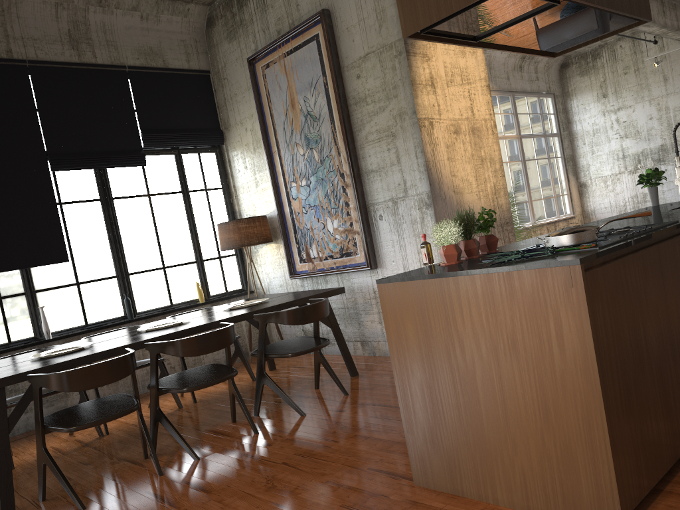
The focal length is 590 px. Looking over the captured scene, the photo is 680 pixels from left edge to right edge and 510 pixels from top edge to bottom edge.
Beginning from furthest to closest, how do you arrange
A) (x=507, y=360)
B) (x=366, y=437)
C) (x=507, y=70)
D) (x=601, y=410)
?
(x=507, y=70) > (x=366, y=437) > (x=507, y=360) > (x=601, y=410)

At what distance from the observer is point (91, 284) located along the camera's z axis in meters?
7.62

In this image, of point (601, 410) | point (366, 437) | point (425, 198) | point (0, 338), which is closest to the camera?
point (601, 410)

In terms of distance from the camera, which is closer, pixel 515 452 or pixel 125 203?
pixel 515 452

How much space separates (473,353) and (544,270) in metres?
0.61

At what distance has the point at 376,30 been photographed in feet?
21.3

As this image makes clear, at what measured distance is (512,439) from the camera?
2963 mm

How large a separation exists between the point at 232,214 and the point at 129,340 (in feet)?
13.7

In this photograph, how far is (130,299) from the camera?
25.9ft

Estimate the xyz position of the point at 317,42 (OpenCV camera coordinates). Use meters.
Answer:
(-0.27, -2.80, 7.11)

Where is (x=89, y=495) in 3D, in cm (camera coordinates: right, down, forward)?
(-188, 166, 442)

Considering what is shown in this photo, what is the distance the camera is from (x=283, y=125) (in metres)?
7.86

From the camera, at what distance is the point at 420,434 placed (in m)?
3.43

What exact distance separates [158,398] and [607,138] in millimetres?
14586

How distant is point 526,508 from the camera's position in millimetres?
2977

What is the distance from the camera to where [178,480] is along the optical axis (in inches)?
172

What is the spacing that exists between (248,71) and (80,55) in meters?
2.18

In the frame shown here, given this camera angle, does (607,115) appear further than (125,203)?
Yes

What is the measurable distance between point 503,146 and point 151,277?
9.52m

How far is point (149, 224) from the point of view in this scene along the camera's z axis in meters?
8.21

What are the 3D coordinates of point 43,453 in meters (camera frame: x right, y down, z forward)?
(-2.18, 1.32, 4.34)

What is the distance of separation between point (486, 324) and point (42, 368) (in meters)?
3.40
